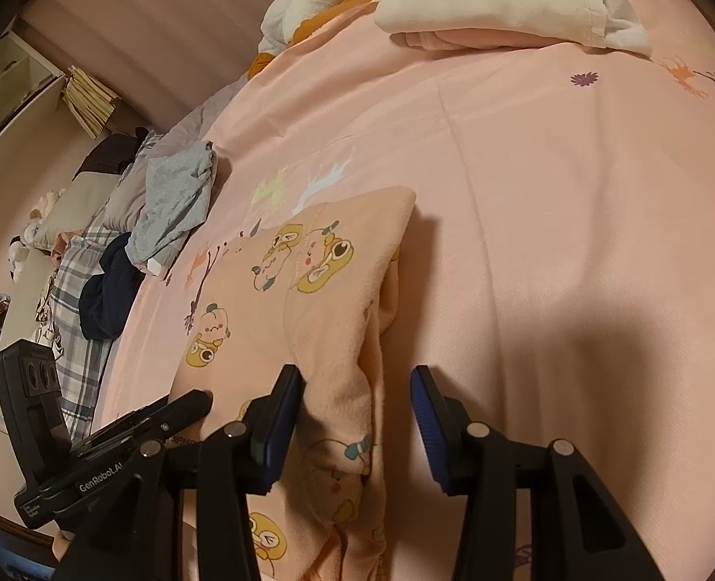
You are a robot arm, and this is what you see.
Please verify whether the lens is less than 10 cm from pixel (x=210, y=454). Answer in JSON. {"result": true}
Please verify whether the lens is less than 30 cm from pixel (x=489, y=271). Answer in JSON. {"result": true}
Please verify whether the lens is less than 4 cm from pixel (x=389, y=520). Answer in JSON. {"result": false}
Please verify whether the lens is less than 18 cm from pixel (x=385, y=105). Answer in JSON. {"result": false}
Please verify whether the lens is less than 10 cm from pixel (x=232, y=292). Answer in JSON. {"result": false}
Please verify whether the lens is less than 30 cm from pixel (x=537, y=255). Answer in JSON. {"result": true}
